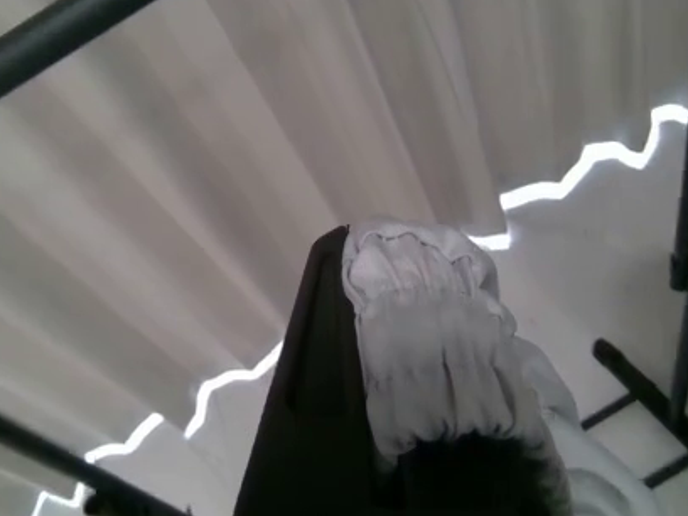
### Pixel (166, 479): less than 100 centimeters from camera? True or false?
false

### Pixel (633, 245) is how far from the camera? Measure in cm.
I'd estimate 134.1 centimeters.

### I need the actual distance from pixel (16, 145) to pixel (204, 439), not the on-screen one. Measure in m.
0.877 meters

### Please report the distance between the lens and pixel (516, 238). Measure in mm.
Depth: 1468 millimeters.

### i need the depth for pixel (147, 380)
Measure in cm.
That's 135.6 centimeters.

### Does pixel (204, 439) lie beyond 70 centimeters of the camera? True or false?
true

